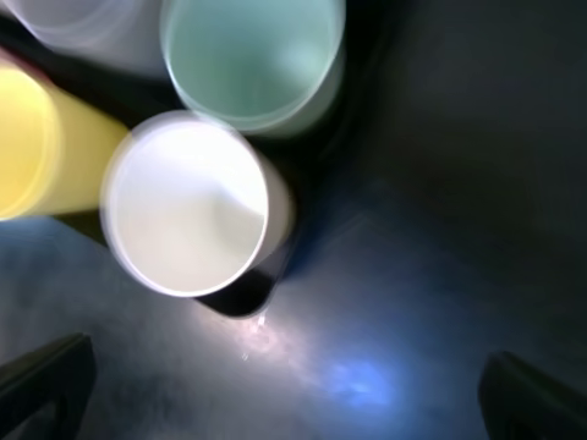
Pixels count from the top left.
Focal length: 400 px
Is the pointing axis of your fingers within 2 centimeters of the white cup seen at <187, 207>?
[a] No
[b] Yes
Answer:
[a] No
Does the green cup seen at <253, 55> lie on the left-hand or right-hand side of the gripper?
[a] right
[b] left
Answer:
[b] left
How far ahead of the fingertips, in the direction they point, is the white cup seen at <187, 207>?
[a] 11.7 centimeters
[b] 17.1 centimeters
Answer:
[a] 11.7 centimeters
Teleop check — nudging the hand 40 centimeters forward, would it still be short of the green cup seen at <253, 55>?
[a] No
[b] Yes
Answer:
[a] No
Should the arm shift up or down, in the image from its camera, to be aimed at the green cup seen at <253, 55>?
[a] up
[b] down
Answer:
[a] up
